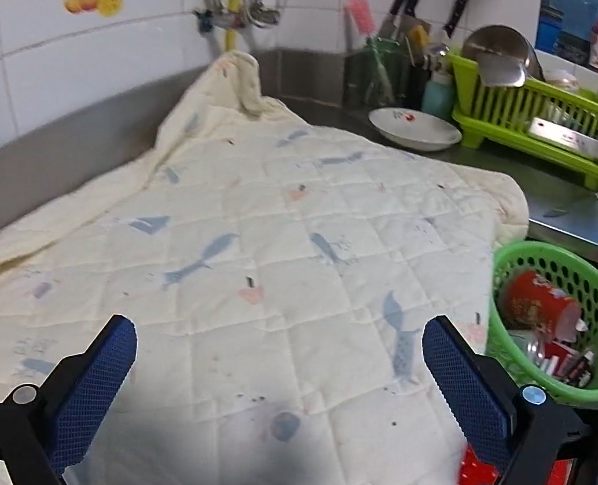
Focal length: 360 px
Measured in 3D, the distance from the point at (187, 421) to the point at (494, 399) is 0.213 metres.
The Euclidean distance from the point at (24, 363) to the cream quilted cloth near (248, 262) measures 0.239 metres.
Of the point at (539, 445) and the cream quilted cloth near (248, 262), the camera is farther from the cream quilted cloth near (248, 262).
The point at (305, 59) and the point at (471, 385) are 0.825 metres apart.
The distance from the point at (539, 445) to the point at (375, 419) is 0.198 metres.
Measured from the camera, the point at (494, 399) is 0.071 metres away.
